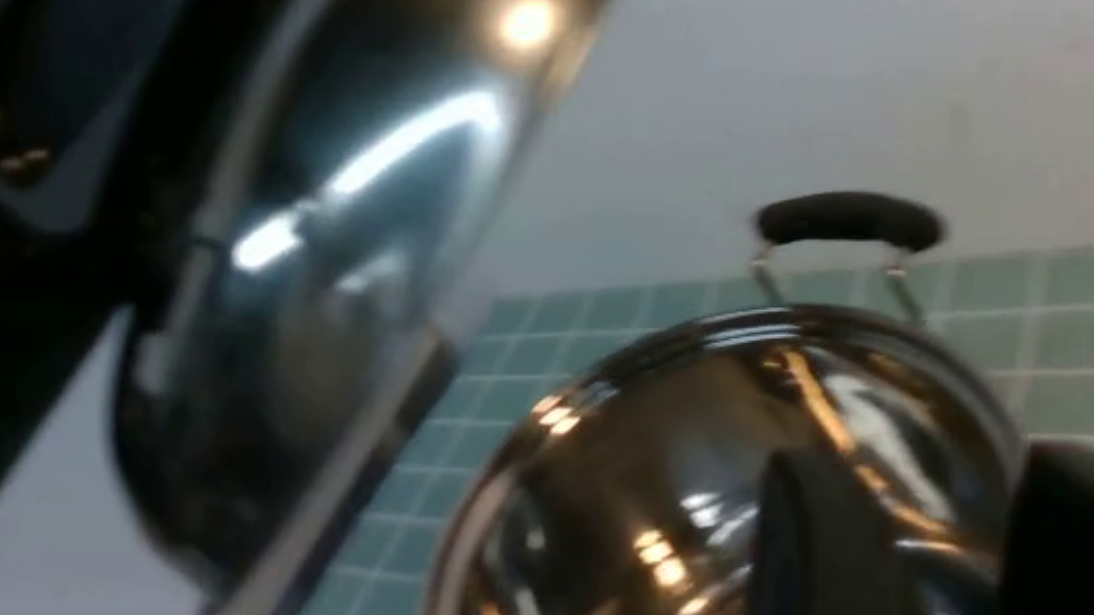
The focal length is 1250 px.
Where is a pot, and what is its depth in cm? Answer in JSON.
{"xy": [601, 541], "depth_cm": 55.3}
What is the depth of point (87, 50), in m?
0.225
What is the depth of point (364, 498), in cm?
76.8
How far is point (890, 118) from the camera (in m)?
0.685
